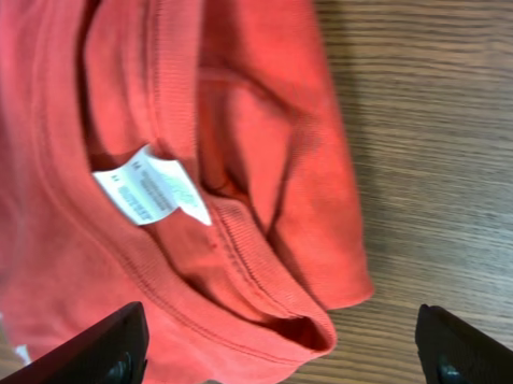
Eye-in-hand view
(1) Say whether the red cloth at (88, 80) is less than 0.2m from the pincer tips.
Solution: yep
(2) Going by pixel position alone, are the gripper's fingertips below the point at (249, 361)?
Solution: nope
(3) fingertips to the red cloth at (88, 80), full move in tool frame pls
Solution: left: 0.070m, up: 0.057m, forward: 0.054m
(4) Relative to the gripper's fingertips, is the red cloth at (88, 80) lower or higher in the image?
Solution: higher
